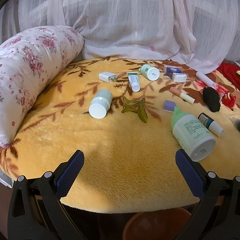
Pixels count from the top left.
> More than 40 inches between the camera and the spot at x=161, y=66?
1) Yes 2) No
2
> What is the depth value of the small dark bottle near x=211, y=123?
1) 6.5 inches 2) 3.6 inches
1
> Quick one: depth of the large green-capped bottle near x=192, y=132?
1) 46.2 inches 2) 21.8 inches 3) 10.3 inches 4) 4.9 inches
4
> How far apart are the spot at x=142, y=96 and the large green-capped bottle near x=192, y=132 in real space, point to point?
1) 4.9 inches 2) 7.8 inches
2
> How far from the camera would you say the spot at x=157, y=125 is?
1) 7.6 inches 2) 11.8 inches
1
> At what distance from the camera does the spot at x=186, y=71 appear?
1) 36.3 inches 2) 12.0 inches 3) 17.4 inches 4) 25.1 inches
3
